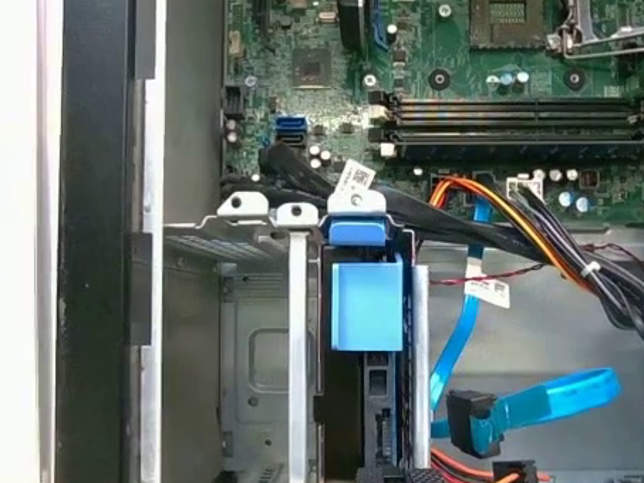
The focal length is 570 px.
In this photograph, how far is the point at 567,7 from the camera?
308 millimetres

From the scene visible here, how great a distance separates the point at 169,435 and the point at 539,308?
0.690 feet

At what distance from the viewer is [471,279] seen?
0.251 metres

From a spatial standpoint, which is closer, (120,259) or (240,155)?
(120,259)

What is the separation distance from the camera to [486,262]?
26.2 centimetres

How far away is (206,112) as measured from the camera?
28.5 centimetres

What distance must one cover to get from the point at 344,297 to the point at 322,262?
0.014 metres

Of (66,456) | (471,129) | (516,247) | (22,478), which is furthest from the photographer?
(22,478)

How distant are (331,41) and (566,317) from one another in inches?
8.09

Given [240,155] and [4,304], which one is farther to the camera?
[4,304]

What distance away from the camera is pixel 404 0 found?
1.057 ft

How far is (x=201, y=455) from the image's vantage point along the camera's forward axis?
26.9 cm

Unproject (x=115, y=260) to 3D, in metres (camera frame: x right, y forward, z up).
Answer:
(-0.056, 0.157, -0.005)

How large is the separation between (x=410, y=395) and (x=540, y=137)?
0.610 ft

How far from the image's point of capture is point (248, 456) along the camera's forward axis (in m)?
0.317

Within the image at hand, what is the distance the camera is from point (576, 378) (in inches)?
7.41

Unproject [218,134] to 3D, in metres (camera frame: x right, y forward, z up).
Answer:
(-0.055, 0.308, 0.057)

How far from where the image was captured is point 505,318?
1.039 feet

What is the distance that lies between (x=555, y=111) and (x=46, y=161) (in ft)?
0.971

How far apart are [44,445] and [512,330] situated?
28.1 cm

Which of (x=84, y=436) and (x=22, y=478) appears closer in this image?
(x=84, y=436)

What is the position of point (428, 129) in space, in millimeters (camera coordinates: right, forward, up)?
(58, 306, 60)

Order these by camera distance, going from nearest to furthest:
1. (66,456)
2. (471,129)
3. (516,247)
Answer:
1. (66,456)
2. (516,247)
3. (471,129)
